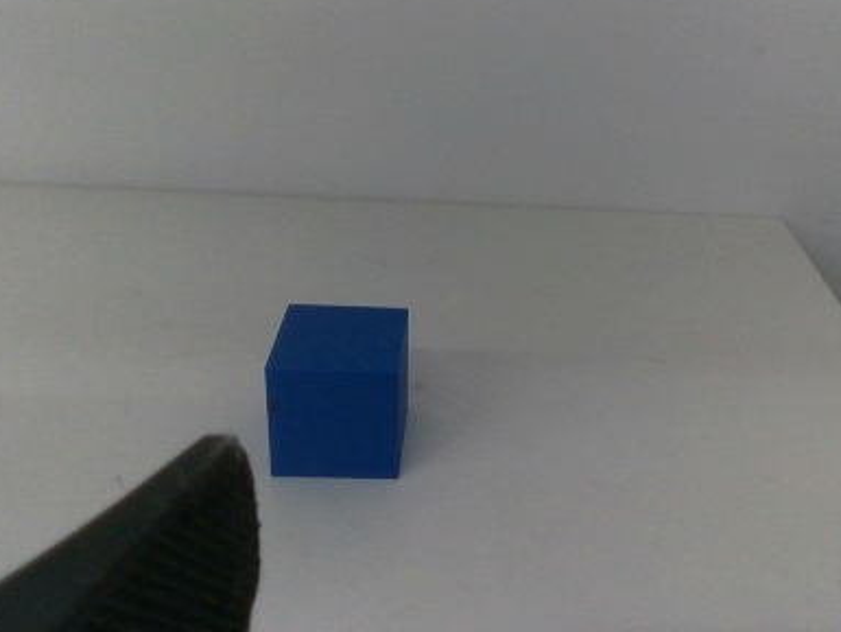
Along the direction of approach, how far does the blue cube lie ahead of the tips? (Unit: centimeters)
23.3 centimetres
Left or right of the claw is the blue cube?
Left
